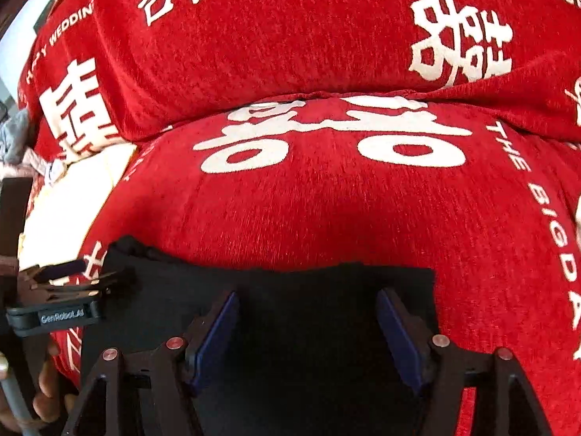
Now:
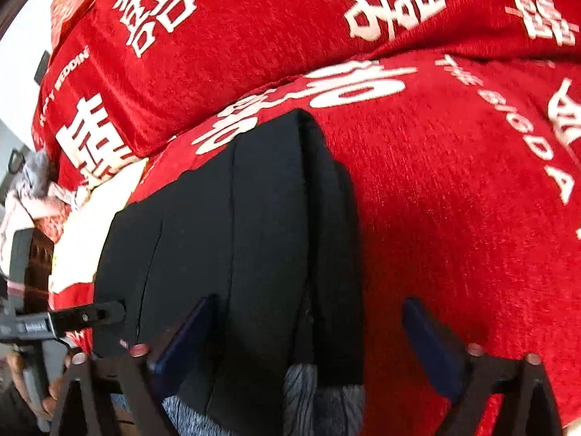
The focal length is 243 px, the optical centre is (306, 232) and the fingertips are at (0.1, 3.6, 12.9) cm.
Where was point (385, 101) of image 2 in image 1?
[447, 175]
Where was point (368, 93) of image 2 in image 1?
[428, 156]
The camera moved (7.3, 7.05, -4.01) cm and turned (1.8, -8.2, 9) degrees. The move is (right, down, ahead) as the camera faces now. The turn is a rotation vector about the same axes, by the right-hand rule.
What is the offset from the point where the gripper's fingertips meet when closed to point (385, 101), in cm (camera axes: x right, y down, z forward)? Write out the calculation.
Same point in image 1: (447, 175)
Lens distortion: too large to triangulate
Estimated depth ~ 22.7 cm
Right of the camera ~ 8.5 cm
Down from the camera ~ -14.1 cm
Offset = (right, down, depth) - fingertips = (8.5, -14.1, 22.7) - (0.1, 3.6, 12.9) = (8.4, -17.7, 9.8) cm
Between the fingers? no
